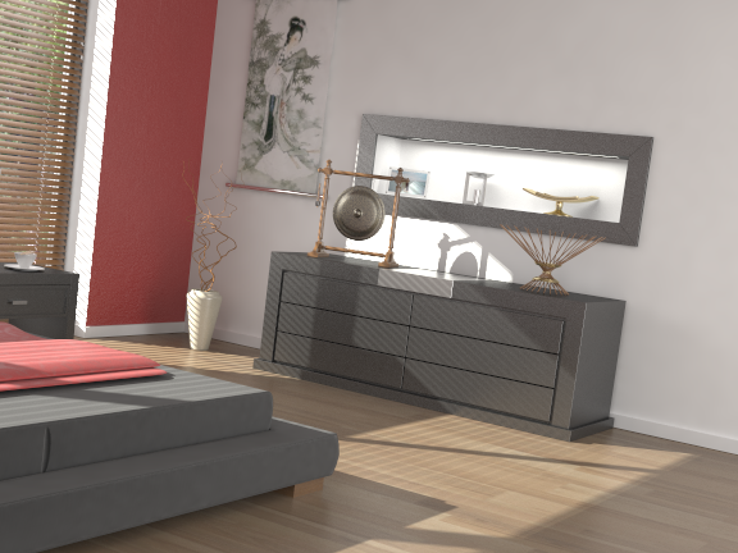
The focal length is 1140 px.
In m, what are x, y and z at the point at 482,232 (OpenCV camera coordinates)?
(0.57, -0.22, 5.75)

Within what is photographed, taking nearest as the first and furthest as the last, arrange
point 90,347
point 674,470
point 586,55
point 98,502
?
point 98,502 < point 90,347 < point 674,470 < point 586,55

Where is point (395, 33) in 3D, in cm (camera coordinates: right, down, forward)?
(14, -127, 602)

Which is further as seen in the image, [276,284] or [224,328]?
[224,328]

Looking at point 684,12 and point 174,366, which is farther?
point 174,366

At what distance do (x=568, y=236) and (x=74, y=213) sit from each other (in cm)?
274

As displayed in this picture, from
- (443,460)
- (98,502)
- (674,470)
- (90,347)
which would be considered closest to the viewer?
(98,502)

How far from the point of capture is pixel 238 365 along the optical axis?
583 cm

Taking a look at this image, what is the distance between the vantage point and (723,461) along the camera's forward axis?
4.87 meters

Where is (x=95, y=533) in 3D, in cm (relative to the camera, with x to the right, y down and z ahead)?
(-67, 63, 275)

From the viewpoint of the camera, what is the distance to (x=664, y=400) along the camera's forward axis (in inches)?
207

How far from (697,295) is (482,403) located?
1099 mm

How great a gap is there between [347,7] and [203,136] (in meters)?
1.19

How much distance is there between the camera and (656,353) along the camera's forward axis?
5270mm

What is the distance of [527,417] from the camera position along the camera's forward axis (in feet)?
16.5

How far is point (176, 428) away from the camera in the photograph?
3.17 meters

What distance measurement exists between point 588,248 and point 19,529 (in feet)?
11.5

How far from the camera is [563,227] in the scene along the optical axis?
550cm

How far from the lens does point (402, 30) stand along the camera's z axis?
600cm

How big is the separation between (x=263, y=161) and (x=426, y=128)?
1.06m

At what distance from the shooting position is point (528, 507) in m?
3.71

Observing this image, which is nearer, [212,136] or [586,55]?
[586,55]

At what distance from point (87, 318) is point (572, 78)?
111 inches
